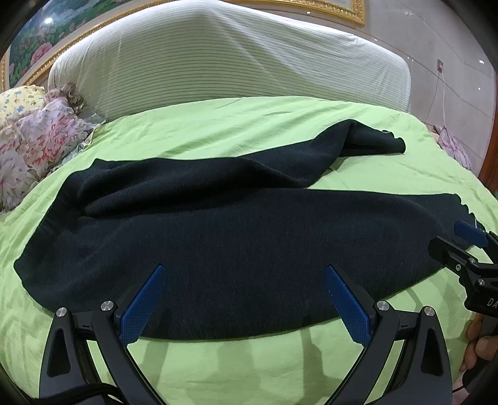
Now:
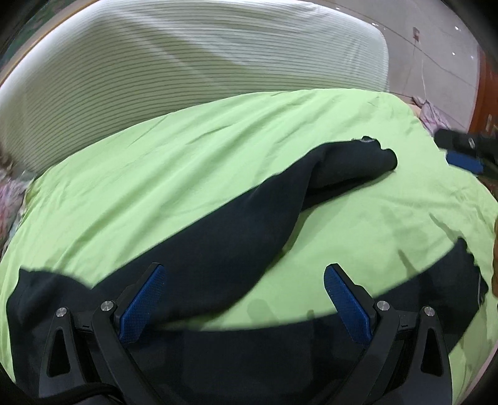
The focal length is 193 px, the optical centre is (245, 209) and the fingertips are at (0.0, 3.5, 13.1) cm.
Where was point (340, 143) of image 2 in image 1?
[365, 125]
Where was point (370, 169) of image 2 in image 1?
[385, 142]
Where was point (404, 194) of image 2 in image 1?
[410, 164]
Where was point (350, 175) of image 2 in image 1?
[371, 142]
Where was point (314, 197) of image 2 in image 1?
[348, 150]
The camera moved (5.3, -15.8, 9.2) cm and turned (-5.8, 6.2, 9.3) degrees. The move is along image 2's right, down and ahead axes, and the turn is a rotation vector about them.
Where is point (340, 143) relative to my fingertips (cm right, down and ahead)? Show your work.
Match in image 1: (365, 125)
Lens distortion: too large to triangulate
Estimated depth ≈ 24.2 cm
Right of the camera ≈ 13.6 cm
Down from the camera ≈ -9.5 cm
From the fingertips = (right, down, depth) - fingertips = (13.6, -9.5, 24.2) - (0.0, 3.5, 13.1) = (13.6, -13.0, 11.1) cm
Is that point where the fingertips would close? no
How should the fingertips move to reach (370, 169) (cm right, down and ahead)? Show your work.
Match in image 1: (385, 142)
Lens distortion: too large to triangulate
Estimated depth ≈ 23.6 cm
Right of the camera ≈ 18.5 cm
Down from the camera ≈ -5.9 cm
From the fingertips = (right, down, depth) - fingertips = (18.5, -5.9, 23.6) - (0.0, 3.5, 13.1) = (18.5, -9.4, 10.5) cm
Is that point where the fingertips would close? no
